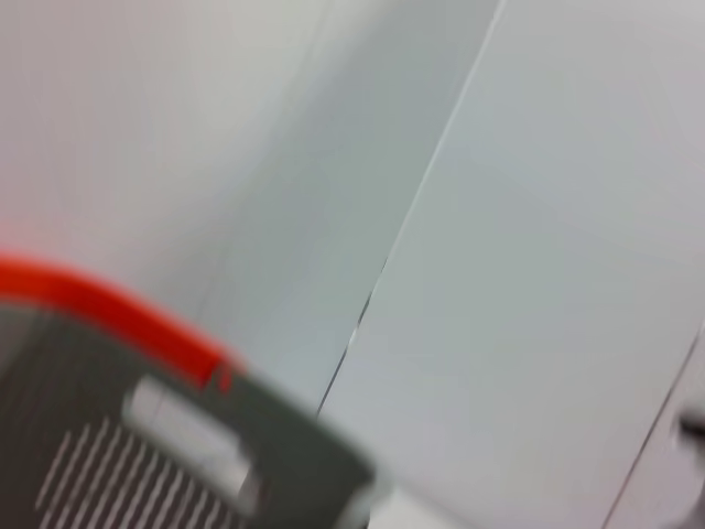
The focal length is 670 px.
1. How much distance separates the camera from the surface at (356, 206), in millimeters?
769 millimeters.
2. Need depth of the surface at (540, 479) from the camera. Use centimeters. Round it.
85 centimeters.
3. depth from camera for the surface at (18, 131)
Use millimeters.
370 millimeters.
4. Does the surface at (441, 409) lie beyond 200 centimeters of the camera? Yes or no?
No.
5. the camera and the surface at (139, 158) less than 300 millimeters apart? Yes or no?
No.
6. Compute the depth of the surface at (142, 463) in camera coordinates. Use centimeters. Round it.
41 centimeters.
